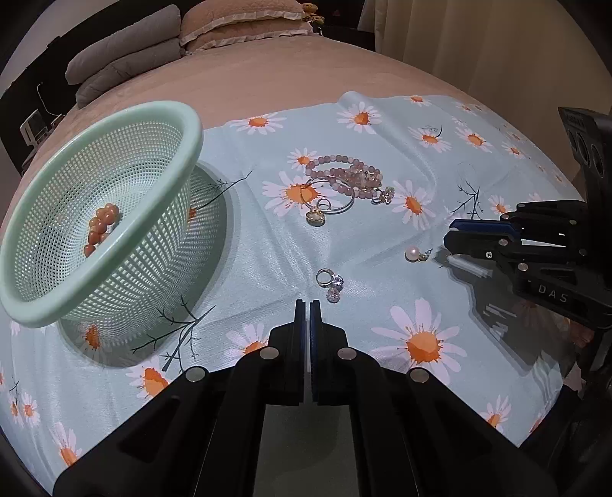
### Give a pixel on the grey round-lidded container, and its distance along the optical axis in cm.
grey round-lidded container not visible

